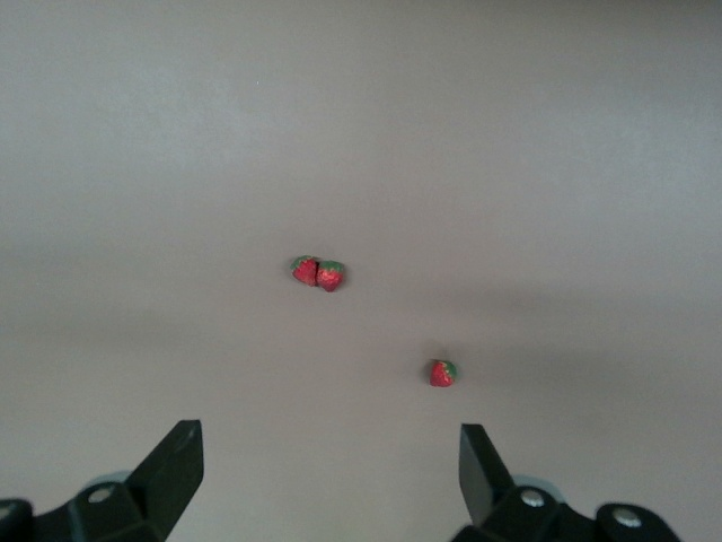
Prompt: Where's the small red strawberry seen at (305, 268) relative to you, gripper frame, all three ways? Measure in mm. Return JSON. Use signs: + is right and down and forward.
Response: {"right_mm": -55, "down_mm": -24, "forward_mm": 359}

